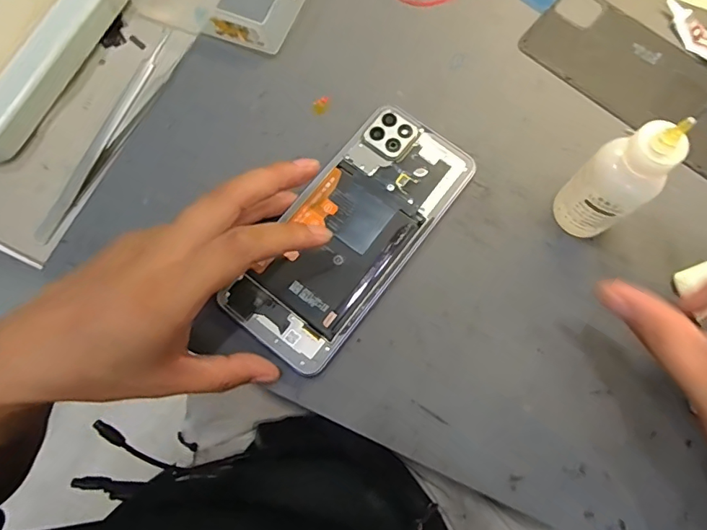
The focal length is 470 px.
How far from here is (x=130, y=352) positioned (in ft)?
0.715

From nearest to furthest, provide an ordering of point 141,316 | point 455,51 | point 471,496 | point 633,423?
point 141,316 < point 633,423 < point 455,51 < point 471,496

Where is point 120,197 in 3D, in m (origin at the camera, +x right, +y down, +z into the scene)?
(-0.142, -0.042, 0.300)

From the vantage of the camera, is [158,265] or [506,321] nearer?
[158,265]

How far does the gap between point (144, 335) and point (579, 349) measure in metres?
0.224

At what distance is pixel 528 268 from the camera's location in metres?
0.274

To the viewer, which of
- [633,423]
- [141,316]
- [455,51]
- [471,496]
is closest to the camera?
[141,316]

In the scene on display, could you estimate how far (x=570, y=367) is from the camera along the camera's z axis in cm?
25.8

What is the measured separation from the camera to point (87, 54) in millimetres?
322

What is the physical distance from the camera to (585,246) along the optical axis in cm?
27.2

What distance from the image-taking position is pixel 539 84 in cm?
29.7

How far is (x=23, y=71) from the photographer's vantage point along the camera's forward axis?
0.989 ft

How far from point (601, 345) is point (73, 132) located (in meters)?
0.353

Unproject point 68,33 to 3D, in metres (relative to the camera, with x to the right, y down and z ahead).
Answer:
(-0.181, -0.148, 0.309)

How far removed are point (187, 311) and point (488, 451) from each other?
6.67 inches

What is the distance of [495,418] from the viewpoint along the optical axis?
25.5cm

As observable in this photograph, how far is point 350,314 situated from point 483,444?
0.327 feet

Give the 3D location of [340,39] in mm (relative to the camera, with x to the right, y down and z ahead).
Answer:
(-9, -152, 311)

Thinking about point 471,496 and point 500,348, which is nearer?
point 500,348

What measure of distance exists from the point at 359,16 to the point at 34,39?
0.206m

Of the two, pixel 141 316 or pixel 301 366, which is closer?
pixel 141 316

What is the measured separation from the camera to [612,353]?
25.8cm

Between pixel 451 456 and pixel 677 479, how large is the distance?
0.389 ft
